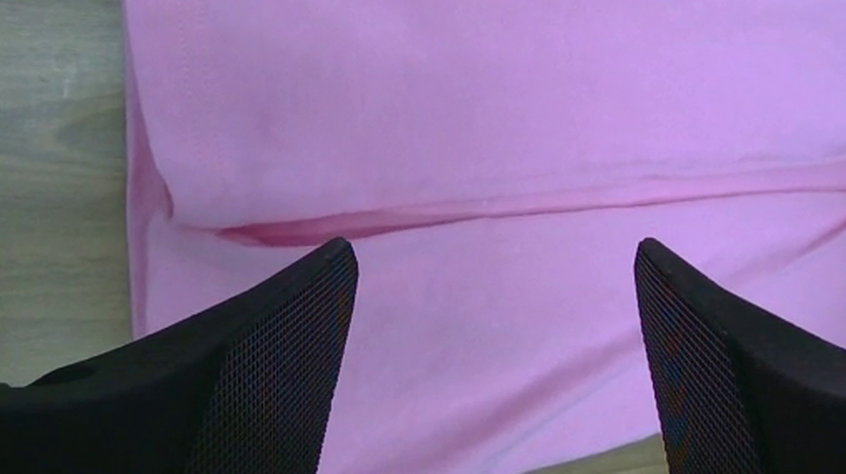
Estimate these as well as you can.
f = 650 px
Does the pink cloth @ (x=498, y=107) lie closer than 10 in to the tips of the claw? yes
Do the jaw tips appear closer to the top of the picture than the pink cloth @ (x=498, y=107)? no
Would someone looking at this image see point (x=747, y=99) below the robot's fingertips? no
